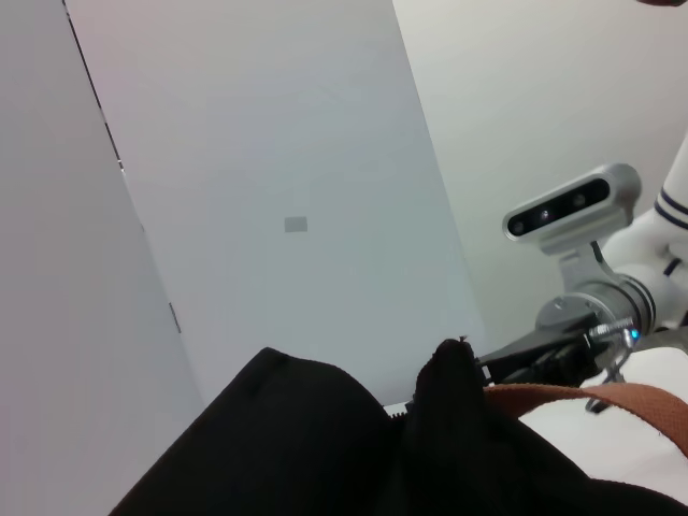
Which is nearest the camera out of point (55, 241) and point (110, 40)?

The closer one is point (55, 241).

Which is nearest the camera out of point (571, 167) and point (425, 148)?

The closer one is point (425, 148).

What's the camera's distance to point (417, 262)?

Maybe 35.5 inches.

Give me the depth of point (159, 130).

35.2 inches from the camera.

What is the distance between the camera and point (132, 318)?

33.0 inches.

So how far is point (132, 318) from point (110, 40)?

Just about 14.6 inches.

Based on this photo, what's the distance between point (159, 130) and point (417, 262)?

Around 15.6 inches, point to point.

